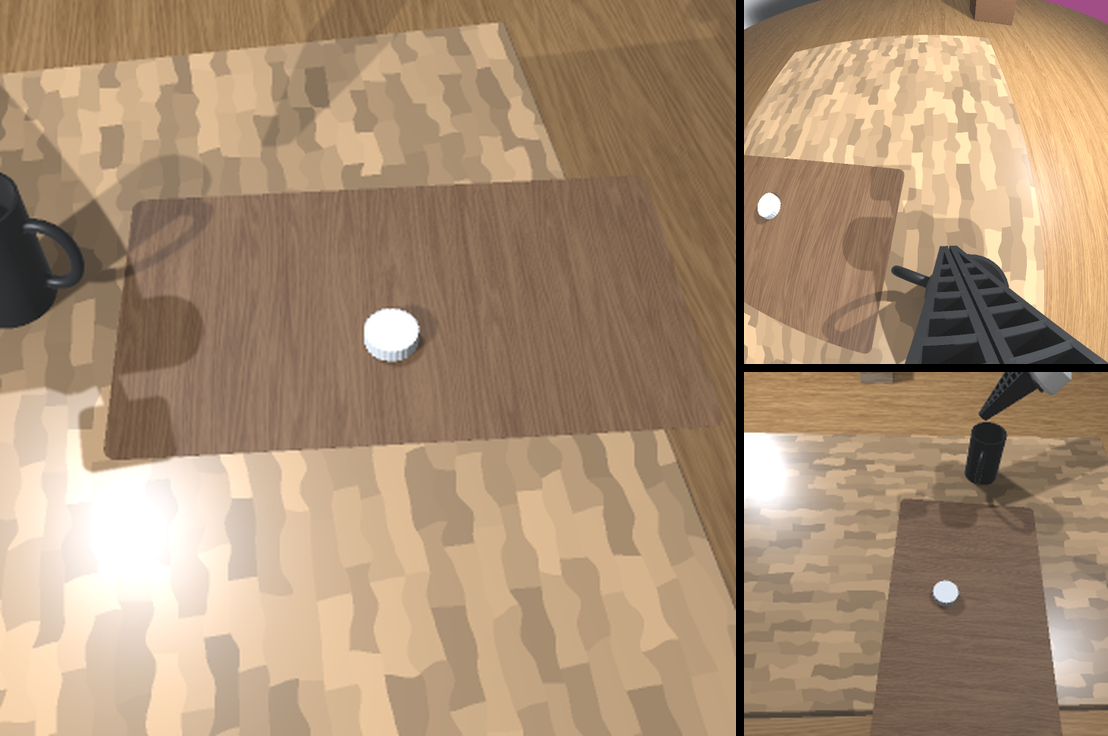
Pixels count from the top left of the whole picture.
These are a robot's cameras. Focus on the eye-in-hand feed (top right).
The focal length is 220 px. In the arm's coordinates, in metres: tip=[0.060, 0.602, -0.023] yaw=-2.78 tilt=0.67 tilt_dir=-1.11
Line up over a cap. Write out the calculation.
Cap: at (769, 206)
Where the gripper would land if lowered vertically: (942, 265)
Offset right in the picture ≈ -0.249 m
Offset up in the picture ≈ 0.083 m
Picture right, in the arm's axes = (cos(yaw), sin(yaw)) = (cos(-2.78), sin(-2.78)) = (-0.935, -0.354)
Picture up, in the arm's axes = (-sin(yaw), cos(yaw)) = (0.354, -0.935)
Move = offset right × picture right + offset up × picture up = -0.249 × (-0.935, -0.354) + 0.083 × (0.354, -0.935) = (0.262, 0.011) m
Goal = tip + move = (0.060, 0.602) + (0.262, 0.011) = (0.322, 0.613) m
Distance to move = √(0.262² + 0.011²) = 0.262 m
Lined up to begin with (within 0.02 m)? 0.262 ≥ 0.02, so no
